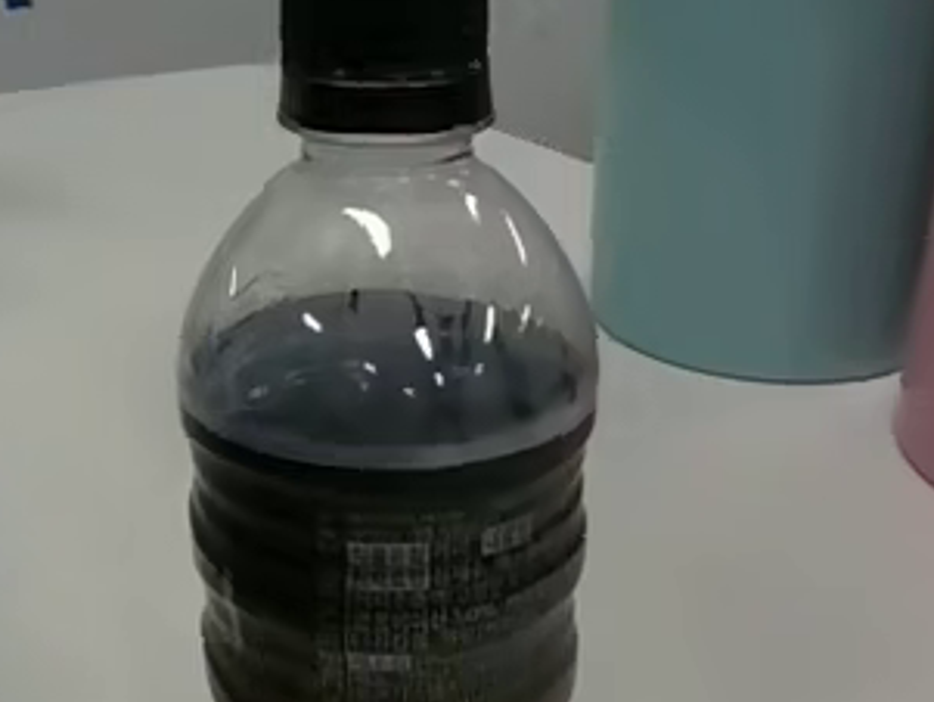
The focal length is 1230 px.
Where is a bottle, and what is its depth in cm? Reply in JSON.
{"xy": [389, 399], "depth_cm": 17.3}
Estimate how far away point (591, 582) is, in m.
0.359
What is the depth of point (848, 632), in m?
0.338
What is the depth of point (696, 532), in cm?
38.5
